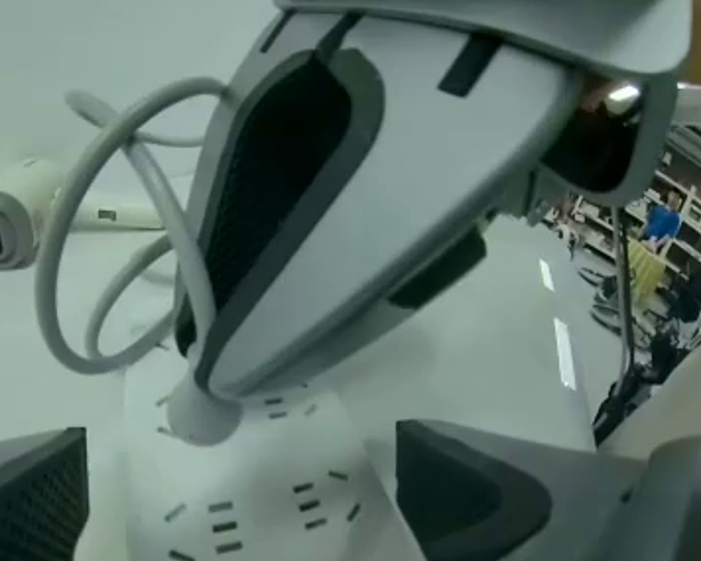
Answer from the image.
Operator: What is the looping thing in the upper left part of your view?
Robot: It is a pale grey cable or cord.
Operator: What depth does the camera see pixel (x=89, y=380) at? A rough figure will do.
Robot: 4 in.
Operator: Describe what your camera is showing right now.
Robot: A large grey and white tapered device with dark pads hangs over a pale surface beside a coiled cord, with gripper fingers at the bottom edge and a cluttered room with shelves and a person in blue at the right.
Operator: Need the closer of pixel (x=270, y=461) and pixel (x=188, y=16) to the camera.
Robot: Pixel (x=270, y=461).
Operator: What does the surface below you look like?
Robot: It is a smooth, pale white surface with groups of short dark marks or slots on part of it.
